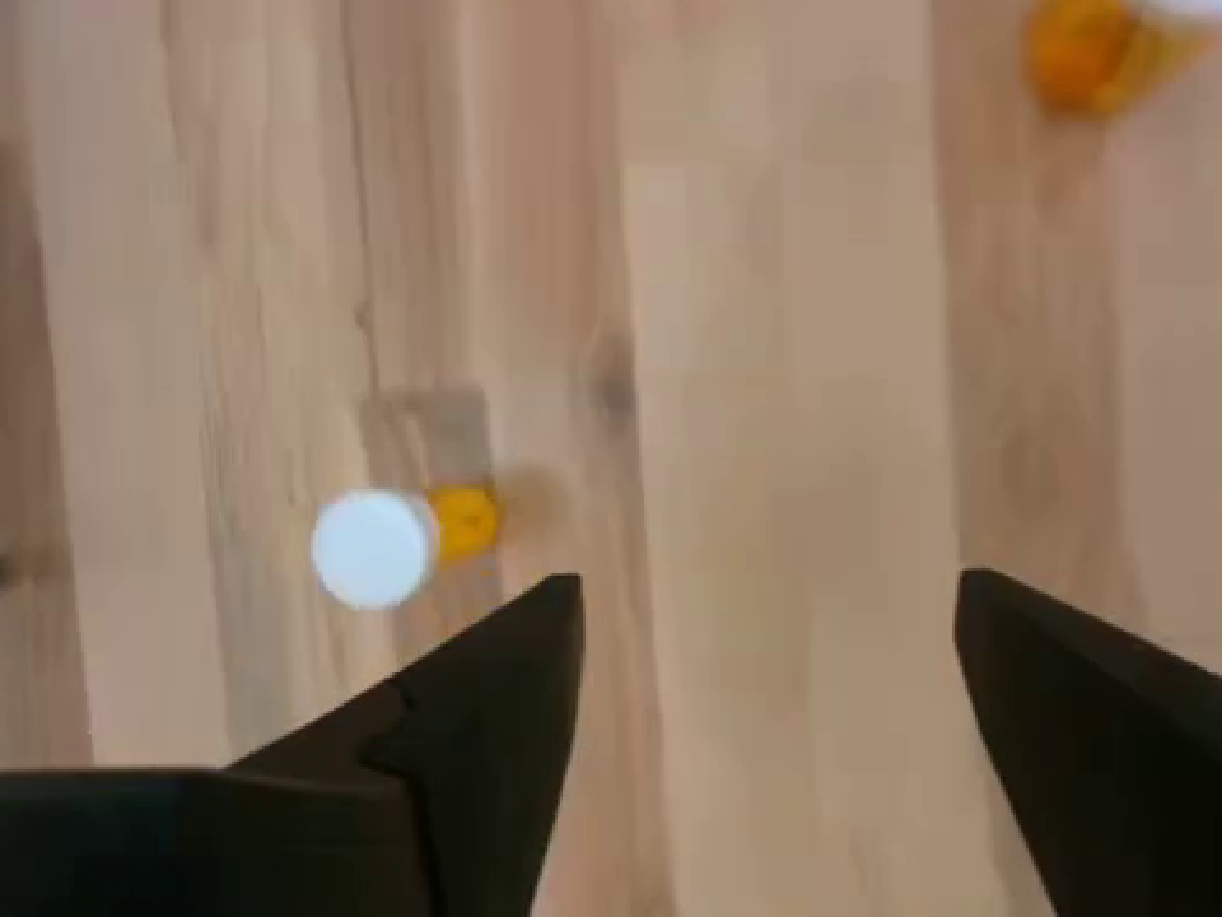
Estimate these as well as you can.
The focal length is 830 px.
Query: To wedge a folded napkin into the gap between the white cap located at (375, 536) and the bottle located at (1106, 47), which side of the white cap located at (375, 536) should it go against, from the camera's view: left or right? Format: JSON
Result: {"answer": "right"}
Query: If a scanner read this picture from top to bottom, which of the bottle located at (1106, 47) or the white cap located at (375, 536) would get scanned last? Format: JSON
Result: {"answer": "the white cap"}
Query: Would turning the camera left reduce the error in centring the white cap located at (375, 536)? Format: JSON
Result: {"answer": "yes"}
